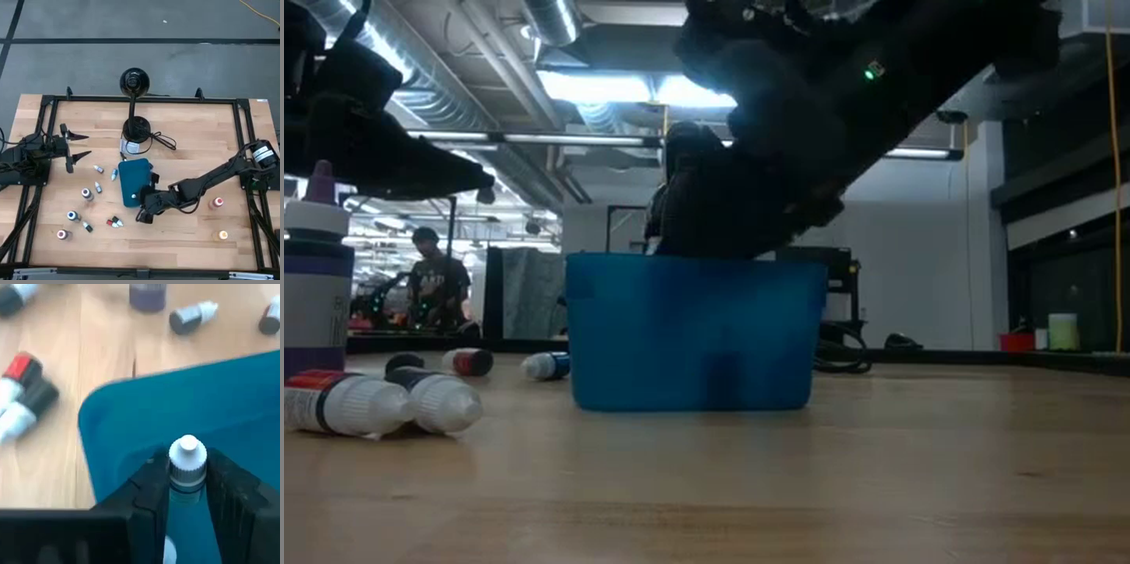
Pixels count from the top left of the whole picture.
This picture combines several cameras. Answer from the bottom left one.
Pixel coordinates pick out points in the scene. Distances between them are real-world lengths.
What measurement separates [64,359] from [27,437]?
0.230 feet

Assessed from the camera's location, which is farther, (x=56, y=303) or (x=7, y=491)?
(x=56, y=303)

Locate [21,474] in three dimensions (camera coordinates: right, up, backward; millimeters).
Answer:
(-73, -31, -163)

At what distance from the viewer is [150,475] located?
7.7 centimetres

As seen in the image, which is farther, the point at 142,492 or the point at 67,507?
the point at 67,507

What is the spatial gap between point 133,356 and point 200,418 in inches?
3.20

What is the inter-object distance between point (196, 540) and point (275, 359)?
11.5cm

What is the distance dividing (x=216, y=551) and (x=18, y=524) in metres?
0.136

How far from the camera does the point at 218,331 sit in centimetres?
22.6

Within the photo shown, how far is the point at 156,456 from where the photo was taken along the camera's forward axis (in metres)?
0.095

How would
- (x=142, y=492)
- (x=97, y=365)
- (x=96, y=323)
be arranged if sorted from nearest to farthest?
(x=142, y=492) < (x=97, y=365) < (x=96, y=323)

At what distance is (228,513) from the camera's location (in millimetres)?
76

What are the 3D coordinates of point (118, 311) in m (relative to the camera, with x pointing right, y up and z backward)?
(-0.019, 0.103, -0.233)

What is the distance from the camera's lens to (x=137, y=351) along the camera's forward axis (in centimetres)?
21.2

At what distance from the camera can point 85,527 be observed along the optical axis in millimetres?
35

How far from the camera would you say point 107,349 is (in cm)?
21.2

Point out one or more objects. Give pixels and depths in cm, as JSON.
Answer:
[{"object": "white nozzle cap", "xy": [186, 464], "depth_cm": 8.9}]

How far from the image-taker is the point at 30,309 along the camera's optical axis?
0.231m
